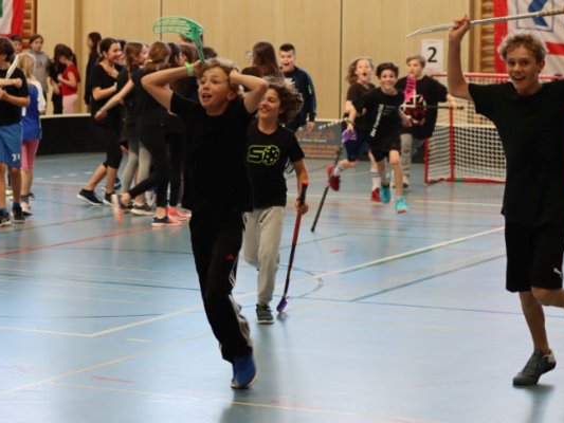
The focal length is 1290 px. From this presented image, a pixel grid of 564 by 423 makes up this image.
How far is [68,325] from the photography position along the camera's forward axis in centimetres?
824

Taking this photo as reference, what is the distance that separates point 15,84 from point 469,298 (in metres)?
5.53

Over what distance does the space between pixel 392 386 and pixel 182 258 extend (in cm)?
491

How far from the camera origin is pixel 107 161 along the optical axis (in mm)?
15440

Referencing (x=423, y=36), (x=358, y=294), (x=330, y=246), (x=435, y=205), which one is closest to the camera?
(x=358, y=294)

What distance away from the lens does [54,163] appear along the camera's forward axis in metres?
21.7

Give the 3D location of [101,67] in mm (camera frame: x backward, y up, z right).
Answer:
(-15932, 1788, -2240)

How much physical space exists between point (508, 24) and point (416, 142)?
4.37 meters

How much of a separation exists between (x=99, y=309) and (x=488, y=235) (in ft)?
17.4

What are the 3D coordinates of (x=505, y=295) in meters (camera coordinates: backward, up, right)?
(-9.37, -0.61, 1.63)

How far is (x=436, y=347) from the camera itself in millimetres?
7550

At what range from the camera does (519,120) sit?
651cm

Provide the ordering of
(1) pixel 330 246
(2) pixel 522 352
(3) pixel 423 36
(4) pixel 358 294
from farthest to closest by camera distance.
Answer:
(3) pixel 423 36
(1) pixel 330 246
(4) pixel 358 294
(2) pixel 522 352

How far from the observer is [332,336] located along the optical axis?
7.88 m

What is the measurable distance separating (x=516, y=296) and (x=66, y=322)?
3262mm

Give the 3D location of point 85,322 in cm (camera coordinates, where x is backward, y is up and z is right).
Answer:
(-835, -72, -128)

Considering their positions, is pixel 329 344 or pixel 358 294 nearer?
pixel 329 344

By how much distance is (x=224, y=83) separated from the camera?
21.6ft

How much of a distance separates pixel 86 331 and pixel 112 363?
96 cm

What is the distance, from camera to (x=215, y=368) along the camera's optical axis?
277 inches

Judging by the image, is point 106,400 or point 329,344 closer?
point 106,400

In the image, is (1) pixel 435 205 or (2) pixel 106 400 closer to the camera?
(2) pixel 106 400

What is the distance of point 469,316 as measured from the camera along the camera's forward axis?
856 centimetres
